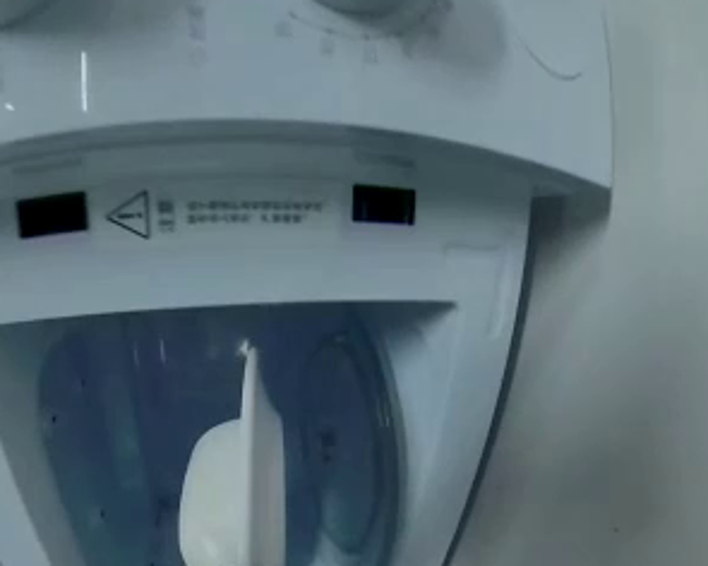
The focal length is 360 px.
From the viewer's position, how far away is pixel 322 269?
11.6 centimetres

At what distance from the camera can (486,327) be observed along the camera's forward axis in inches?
5.92

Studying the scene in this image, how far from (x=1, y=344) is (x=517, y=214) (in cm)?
19.7

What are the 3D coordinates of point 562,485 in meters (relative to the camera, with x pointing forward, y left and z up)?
(0.141, -0.098, -0.083)

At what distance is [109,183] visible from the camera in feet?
0.28

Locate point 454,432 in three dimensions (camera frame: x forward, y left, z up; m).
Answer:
(0.163, -0.050, -0.068)

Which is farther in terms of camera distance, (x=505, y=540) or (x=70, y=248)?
(x=505, y=540)

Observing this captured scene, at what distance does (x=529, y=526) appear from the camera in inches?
5.90

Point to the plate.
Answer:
(250, 473)

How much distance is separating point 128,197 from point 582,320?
0.17 m

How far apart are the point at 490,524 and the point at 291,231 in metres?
0.18

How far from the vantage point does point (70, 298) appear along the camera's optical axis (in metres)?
0.09

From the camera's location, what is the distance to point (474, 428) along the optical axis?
0.17 metres

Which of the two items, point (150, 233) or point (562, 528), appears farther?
point (562, 528)

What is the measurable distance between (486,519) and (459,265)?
145 mm

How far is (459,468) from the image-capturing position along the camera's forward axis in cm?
16.9

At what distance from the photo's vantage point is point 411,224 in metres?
0.13

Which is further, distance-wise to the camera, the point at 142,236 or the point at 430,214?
the point at 430,214
